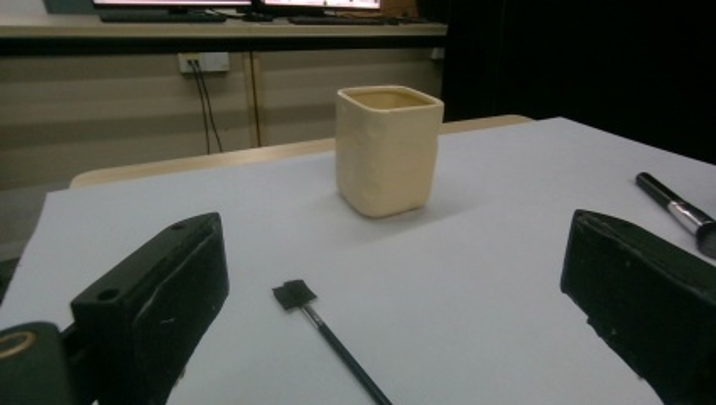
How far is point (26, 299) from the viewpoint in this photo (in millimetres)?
251

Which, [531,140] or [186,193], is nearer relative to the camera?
[186,193]

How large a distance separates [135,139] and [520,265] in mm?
1421

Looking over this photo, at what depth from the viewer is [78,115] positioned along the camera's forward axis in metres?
1.207

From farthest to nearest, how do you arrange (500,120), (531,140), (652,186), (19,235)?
(19,235)
(500,120)
(531,140)
(652,186)

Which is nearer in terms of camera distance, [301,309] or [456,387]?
[456,387]

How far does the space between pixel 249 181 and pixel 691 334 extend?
1.319 feet

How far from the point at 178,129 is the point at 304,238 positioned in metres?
1.272

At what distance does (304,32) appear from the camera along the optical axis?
1170 millimetres

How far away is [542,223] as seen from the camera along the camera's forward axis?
0.365 m

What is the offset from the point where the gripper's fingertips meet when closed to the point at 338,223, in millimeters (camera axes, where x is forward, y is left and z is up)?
(236, 29, -12)

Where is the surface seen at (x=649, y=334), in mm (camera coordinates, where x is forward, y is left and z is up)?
(69, -55, -25)

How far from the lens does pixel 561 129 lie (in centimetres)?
63.8

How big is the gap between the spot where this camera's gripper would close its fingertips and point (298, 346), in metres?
0.148

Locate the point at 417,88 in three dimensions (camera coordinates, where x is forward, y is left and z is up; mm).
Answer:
(1903, -307, 594)

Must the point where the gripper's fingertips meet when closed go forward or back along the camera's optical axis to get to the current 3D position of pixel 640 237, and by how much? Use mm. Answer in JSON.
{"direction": "back", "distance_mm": 38}

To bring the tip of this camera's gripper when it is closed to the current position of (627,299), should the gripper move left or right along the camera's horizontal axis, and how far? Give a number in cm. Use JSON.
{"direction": "right", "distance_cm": 4.5}

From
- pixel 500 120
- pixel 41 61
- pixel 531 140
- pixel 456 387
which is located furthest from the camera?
pixel 41 61

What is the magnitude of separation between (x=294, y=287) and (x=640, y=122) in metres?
1.190

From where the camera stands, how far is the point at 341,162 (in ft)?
1.199

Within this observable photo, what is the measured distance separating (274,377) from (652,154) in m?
0.624

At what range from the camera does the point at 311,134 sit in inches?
67.57

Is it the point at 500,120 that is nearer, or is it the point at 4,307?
the point at 4,307

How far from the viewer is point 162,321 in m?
0.066

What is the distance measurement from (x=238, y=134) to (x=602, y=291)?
157.5 centimetres

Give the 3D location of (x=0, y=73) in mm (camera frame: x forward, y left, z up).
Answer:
(1072, 1051, 380)

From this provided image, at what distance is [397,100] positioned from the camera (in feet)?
1.240
